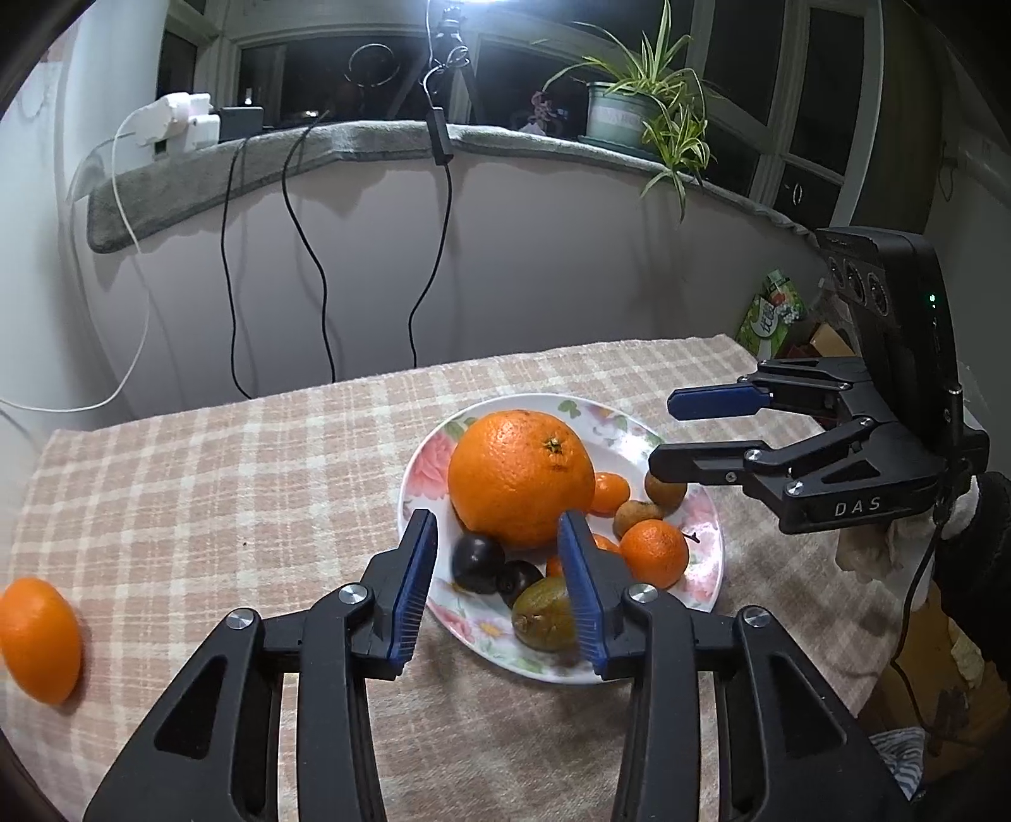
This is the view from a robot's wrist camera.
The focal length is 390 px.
Seen from the camera, the pink-and-white checked cloth lies at a depth of 211 mm.
The orange near (521, 469) is at a depth of 168 mm.
In reality, the orange near (521, 469) is 71 mm wide.
From where the picture was taken, the shared white floral ceramic plate is about 244 mm away.
